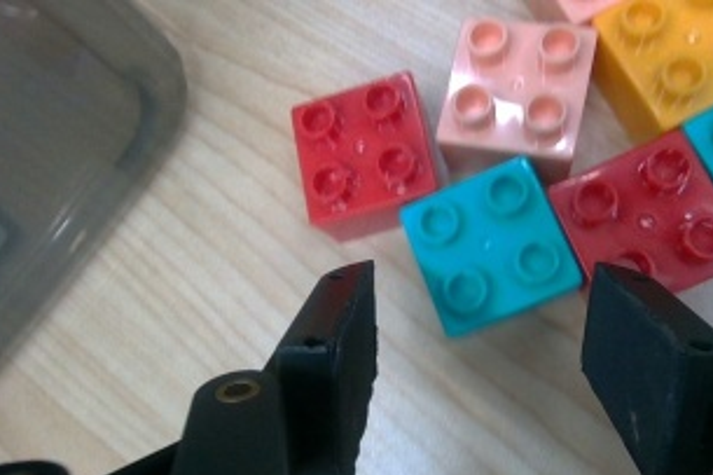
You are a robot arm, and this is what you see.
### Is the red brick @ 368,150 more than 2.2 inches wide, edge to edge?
no

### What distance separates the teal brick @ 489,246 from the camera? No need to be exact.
It's about 4 inches away.

